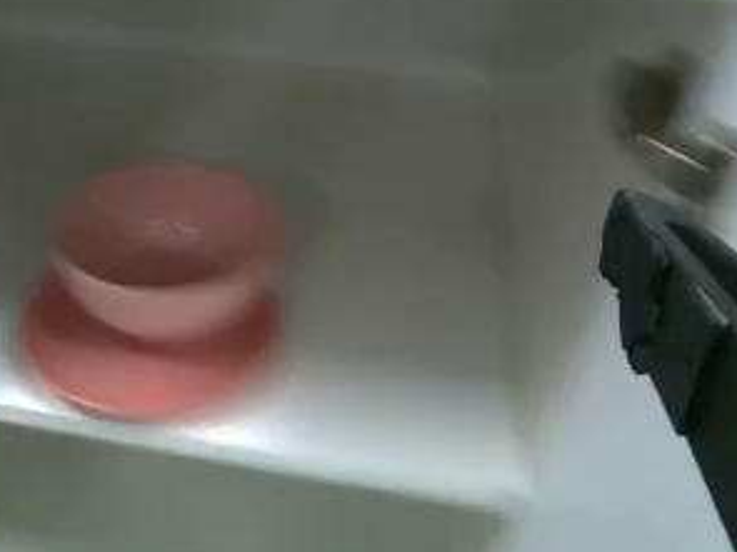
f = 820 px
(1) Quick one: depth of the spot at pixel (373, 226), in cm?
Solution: It's 63.6 centimetres away.
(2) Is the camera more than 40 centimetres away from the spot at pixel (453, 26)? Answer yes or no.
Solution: Yes
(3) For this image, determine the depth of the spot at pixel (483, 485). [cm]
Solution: 48.3 centimetres or so.
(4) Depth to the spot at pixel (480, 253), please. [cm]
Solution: 62.4 centimetres from the camera.
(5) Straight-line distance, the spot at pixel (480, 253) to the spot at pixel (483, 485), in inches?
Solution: approx 7.7 inches
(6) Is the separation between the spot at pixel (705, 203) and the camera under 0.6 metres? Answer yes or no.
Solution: Yes
